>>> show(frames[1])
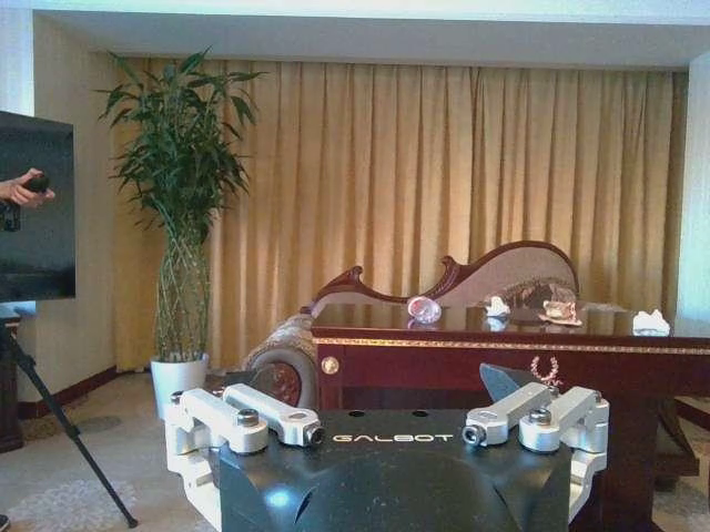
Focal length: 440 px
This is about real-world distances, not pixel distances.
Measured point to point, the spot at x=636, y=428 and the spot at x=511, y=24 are 2.13 metres apart.
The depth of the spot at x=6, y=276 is 2.09 metres.
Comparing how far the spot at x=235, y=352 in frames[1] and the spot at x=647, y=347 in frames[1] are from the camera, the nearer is the spot at x=647, y=347 in frames[1].
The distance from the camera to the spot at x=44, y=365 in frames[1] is 2.54 metres.
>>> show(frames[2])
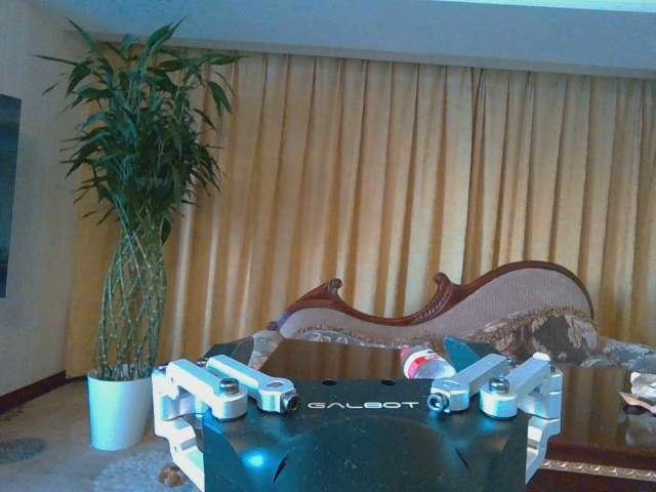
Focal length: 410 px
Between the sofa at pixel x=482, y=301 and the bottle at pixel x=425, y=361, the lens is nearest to the bottle.
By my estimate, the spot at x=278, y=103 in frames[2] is 2.73 metres from the camera.
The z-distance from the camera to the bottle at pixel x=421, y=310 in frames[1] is 1.19 metres.
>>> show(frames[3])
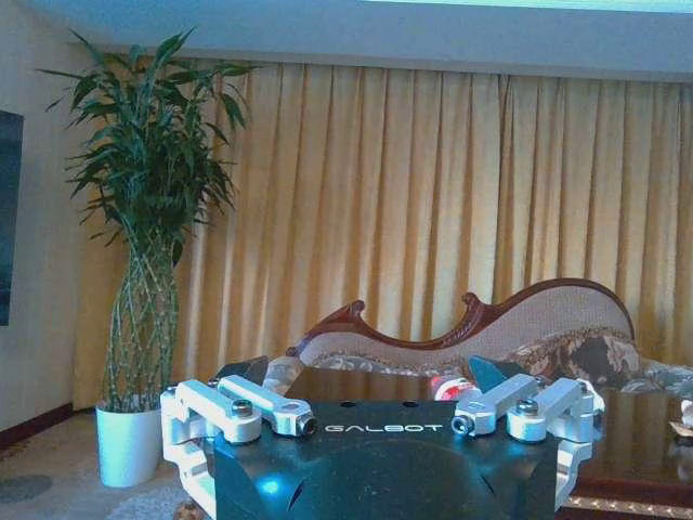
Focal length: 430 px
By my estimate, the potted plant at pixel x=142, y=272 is 2.00 metres from the camera.
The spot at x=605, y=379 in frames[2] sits 0.85 metres from the camera.
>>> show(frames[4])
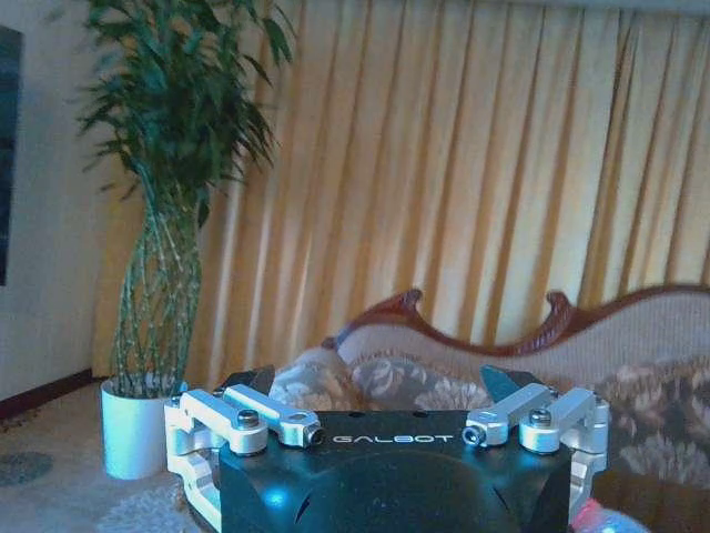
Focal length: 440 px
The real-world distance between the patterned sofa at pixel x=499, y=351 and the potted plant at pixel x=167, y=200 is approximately 1.44 metres.
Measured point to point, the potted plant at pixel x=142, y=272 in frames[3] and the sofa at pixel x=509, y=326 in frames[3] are 1.78 metres apart.
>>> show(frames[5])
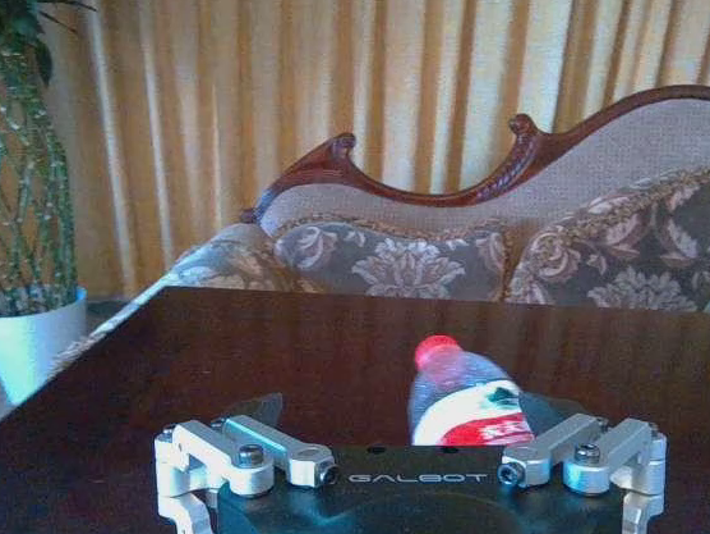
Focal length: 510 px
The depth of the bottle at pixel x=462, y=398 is 0.26 metres.
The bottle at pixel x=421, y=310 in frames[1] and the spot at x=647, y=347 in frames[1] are 0.57 metres apart.
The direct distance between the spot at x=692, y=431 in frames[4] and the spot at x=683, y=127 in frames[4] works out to 1.53 metres.
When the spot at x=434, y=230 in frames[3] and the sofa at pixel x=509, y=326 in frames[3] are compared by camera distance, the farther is the spot at x=434, y=230 in frames[3].
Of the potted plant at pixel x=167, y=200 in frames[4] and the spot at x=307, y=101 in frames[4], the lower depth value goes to the potted plant at pixel x=167, y=200 in frames[4].
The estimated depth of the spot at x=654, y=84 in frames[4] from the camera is 2.13 metres.
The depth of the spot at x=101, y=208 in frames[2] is 2.69 metres.
